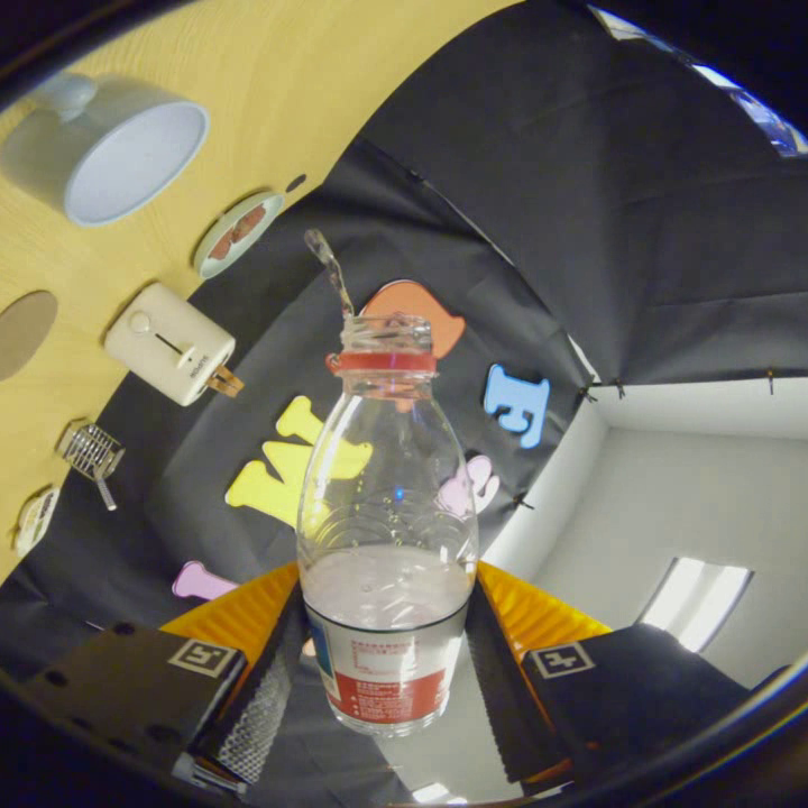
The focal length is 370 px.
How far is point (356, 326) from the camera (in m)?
0.103
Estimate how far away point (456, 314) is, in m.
1.059
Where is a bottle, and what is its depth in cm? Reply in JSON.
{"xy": [384, 512], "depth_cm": 9.7}
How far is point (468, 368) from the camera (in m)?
1.135
